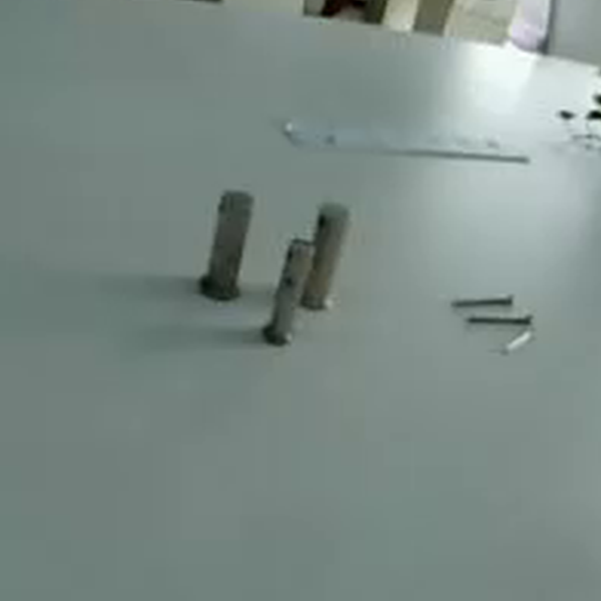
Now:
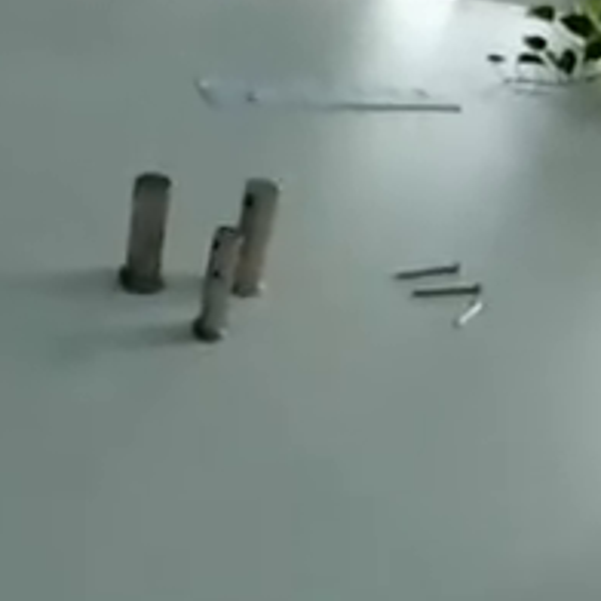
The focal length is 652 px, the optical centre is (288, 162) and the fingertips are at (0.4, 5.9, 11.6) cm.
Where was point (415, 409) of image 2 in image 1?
[458, 420]
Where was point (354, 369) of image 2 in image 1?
[405, 381]
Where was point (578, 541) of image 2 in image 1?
[597, 552]
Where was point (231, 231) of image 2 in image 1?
[305, 244]
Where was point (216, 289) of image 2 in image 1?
[286, 298]
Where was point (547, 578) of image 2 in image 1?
[564, 581]
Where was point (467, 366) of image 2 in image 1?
[513, 390]
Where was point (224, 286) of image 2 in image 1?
[294, 296]
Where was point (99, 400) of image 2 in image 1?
[168, 386]
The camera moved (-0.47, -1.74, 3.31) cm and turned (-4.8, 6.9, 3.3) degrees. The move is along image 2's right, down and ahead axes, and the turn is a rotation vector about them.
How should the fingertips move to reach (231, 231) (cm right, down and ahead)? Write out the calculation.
In image 1: (305, 244)
Lens distortion: small
With the camera's turn undone = (305, 244) rotated by (4.8, -6.9, -3.3) degrees = (230, 190)
Disparity in y = 190 - 231 = -41 px
Pixels from centre = 190 - 162 = 28 px
Depth = (focal length * move down - pixels from centre * move ahead) / disparity = (652 * (-1.74) - 28 * 3.31) / (-41) = (-1134.48 - 92.68) / (-41) = -1227.16 / (-41) = 29.9 cm
Right of the camera = (x - centre x) * depth / focal length = (231 - 288) * 29.9 / 652 = -2.6 cm
Down from the camera = (y - centre y) * depth / focal length = (231 - 162) * 29.9 / 652 = 3.2 cm
From the fingertips = (right, down, depth) - fingertips = (-2.6, 3.2, 29.9) - (0.4, 5.9, 11.6) = (-3.0, -2.7, 18.3) cm
Between the fingers? no
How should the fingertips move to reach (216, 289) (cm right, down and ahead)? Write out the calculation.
In image 1: (286, 298)
Lens distortion: small
With the camera's turn undone = (286, 298) rotated by (4.8, -6.9, -3.3) degrees = (214, 245)
Disparity in y = 245 - 289 = -44 px
Pixels from centre = 245 - 162 = 83 px
Depth = (focal length * move down - pixels from centre * move ahead) / disparity = (652 * (-1.74) - 83 * 3.31) / (-44) = (-1134.48 - 274.73) / (-44) = -1409.21 / (-44) = 32.0 cm
Right of the camera = (x - centre x) * depth / focal length = (216 - 288) * 32.0 / 652 = -3.5 cm
Down from the camera = (y - centre y) * depth / focal length = (289 - 162) * 32.0 / 652 = 6.2 cm
From the fingertips = (right, down, depth) - fingertips = (-3.5, 6.2, 32.0) - (0.4, 5.9, 11.6) = (-3.9, 0.3, 20.4) cm
Between the fingers? no
